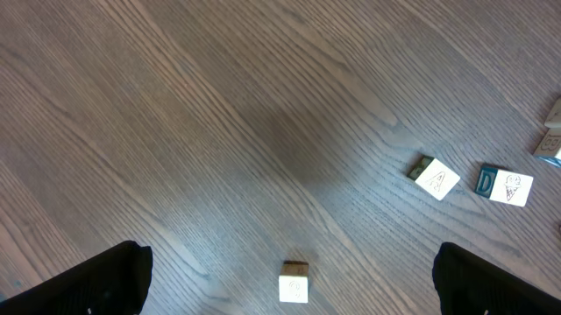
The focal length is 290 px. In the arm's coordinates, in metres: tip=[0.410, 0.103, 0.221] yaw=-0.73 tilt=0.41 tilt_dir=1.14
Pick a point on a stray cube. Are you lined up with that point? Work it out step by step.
Stray cube: pixel (293, 278)
Going straight down, the gripper lands at: (306, 175)
Offset right in the image ≈ -0.011 m
Offset up in the image ≈ -0.108 m
Image right, in the arm's axes = (cos(yaw), sin(yaw)) = (cos(-0.73), sin(-0.73)) = (0.745, -0.667)
Image up, in the arm's axes = (-sin(yaw), cos(yaw)) = (0.667, 0.745)
Move = offset right × image right + offset up × image up = -0.011 × (0.745, -0.667) + (-0.108) × (0.667, 0.745) = (-0.080, -0.073) m
Goal = tip + move = (0.410, 0.103) + (-0.080, -0.073) = (0.330, 0.030) m
Length of the move = √((-0.080)² + (-0.073)²) = 0.108 m
Lined up (within 0.02 m)? 0.108 ≥ 0.02, so no
